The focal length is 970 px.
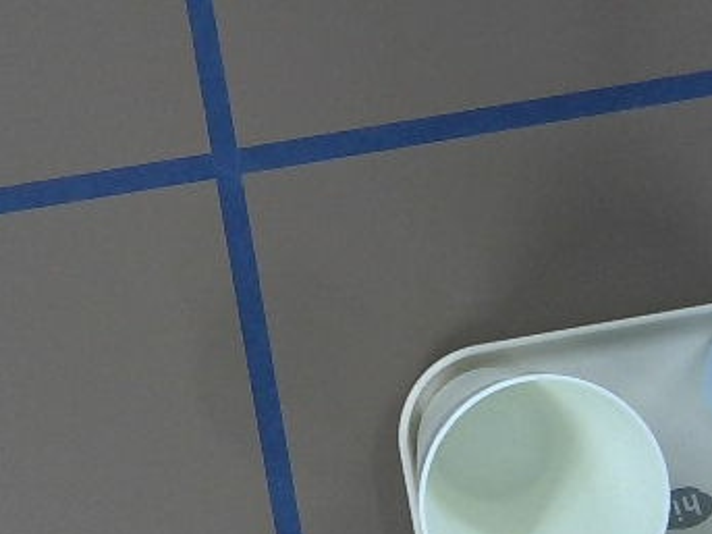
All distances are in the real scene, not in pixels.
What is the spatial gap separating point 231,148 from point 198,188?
0.020 meters

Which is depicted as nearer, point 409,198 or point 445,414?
point 445,414

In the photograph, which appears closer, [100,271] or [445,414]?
[445,414]

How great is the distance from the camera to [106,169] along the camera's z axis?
36.4cm

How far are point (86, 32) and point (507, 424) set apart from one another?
8.65 inches

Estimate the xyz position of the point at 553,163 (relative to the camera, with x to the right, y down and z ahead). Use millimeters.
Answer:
(76, -40, 375)

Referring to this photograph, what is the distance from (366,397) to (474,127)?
11.2 cm

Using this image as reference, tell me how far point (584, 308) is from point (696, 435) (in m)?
0.066

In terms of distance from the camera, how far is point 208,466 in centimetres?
37.2

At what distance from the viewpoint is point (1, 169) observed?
362mm

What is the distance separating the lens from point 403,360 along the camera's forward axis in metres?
0.374

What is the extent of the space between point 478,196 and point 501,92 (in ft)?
0.133

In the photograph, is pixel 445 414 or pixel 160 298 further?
pixel 160 298

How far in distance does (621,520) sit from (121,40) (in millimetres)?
248

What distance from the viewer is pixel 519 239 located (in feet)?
1.232

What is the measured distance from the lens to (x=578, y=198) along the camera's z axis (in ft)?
1.235

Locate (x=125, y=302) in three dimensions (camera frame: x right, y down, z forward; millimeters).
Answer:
(-88, 14, 367)

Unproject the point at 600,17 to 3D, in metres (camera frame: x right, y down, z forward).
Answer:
(0.093, -0.095, 0.374)

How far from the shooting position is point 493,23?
0.371 m

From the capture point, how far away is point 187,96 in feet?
1.197

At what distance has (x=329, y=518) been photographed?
14.73 inches
